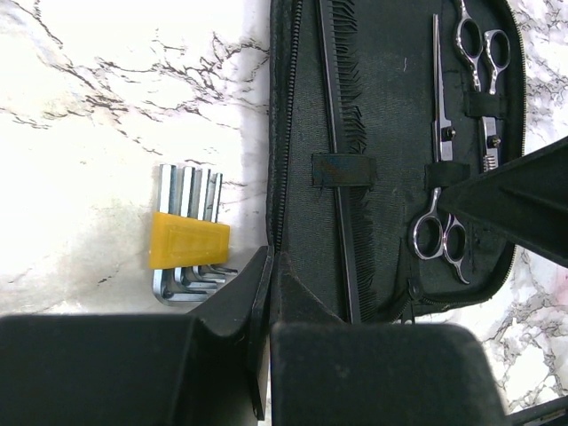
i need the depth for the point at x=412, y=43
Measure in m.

0.200 meters.

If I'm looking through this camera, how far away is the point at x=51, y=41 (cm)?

12.7 centimeters.

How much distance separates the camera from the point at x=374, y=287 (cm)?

19.1 centimeters.

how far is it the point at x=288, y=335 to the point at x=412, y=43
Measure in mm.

214 millimeters.

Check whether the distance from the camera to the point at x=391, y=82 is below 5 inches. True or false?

False.

